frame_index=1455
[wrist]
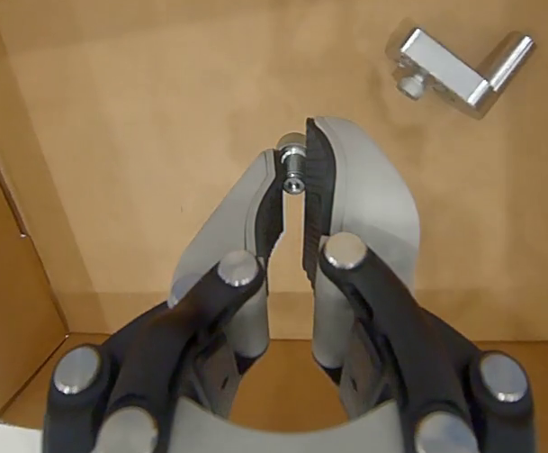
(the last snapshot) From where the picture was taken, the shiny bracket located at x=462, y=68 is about 139 mm away.
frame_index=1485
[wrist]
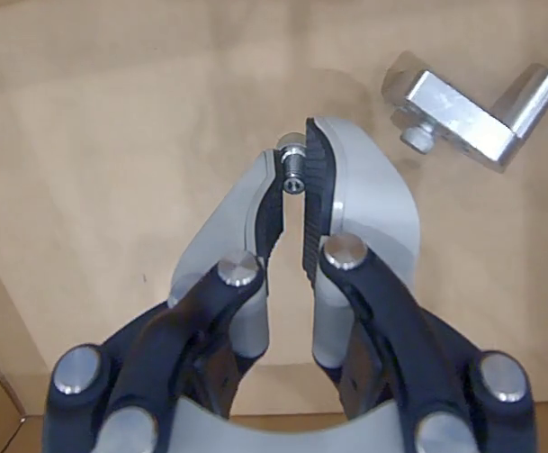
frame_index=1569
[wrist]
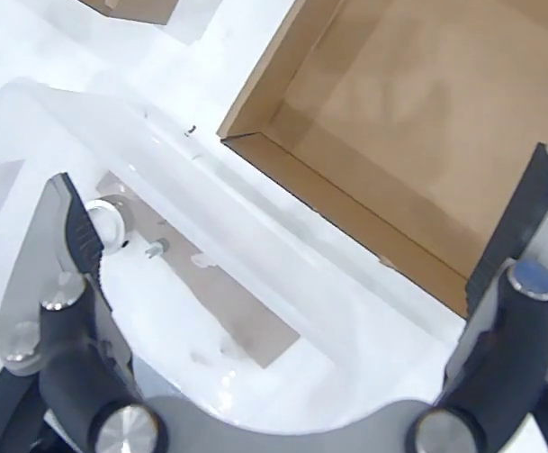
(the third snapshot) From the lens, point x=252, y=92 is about 261 mm away.
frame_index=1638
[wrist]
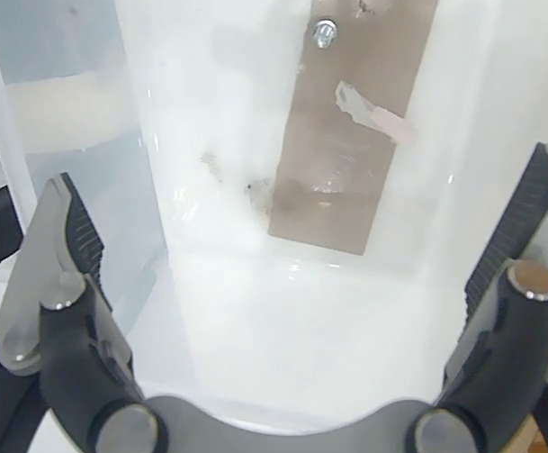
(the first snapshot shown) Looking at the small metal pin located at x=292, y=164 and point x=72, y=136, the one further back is point x=72, y=136.
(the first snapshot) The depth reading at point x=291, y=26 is 165 mm.
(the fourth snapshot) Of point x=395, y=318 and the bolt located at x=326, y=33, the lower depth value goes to the bolt located at x=326, y=33.
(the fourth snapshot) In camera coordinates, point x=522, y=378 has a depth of 72 mm.
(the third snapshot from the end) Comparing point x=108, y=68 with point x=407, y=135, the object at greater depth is point x=108, y=68.
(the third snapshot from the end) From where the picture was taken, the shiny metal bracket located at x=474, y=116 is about 113 mm away.
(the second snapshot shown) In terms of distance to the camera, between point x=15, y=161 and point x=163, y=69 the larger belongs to point x=15, y=161.
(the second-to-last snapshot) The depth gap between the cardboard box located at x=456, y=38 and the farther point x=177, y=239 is 103 mm.
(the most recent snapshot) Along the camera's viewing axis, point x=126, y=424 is 65 mm out.
